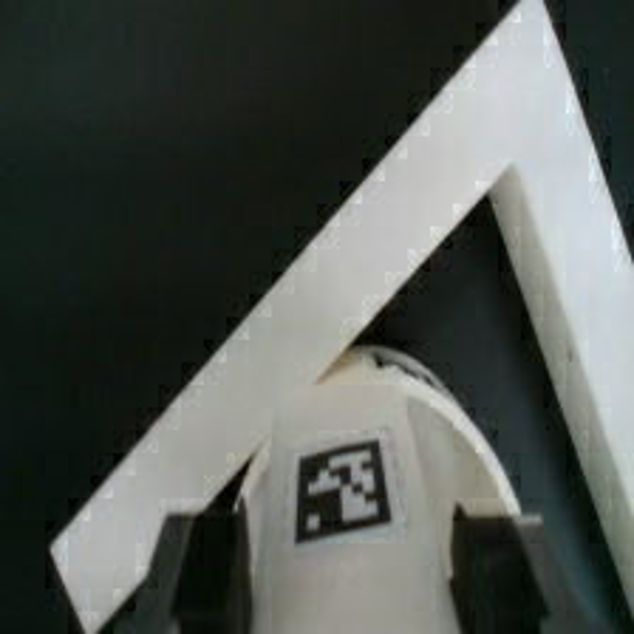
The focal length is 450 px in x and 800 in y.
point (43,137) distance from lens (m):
0.160
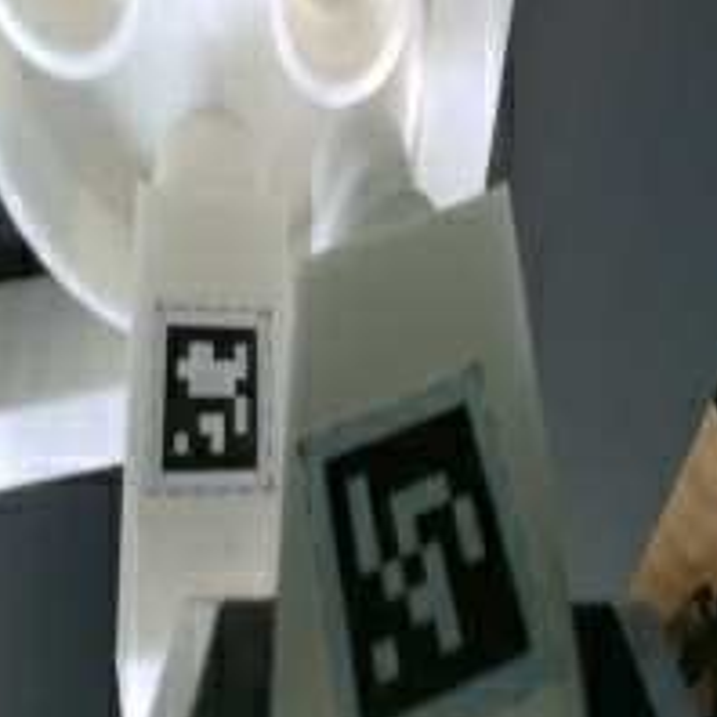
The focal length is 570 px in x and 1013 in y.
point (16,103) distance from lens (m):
0.137
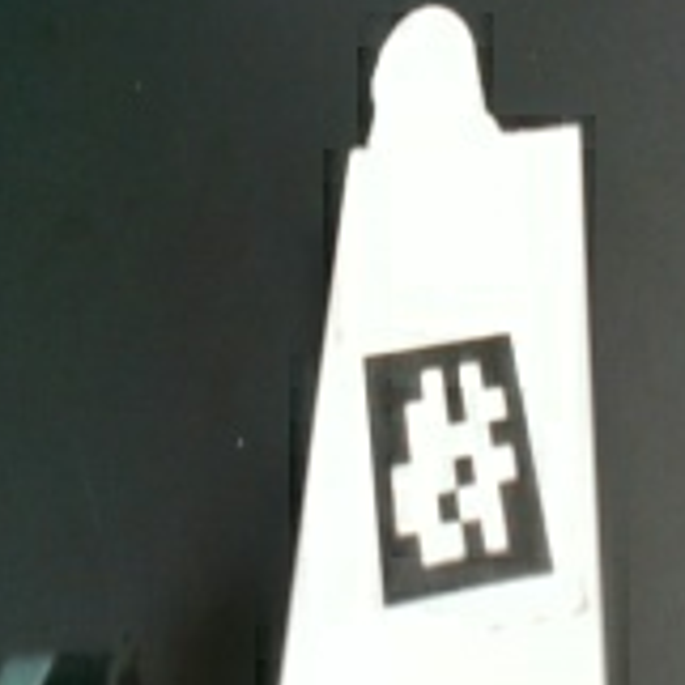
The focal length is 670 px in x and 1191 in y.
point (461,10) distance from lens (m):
0.165
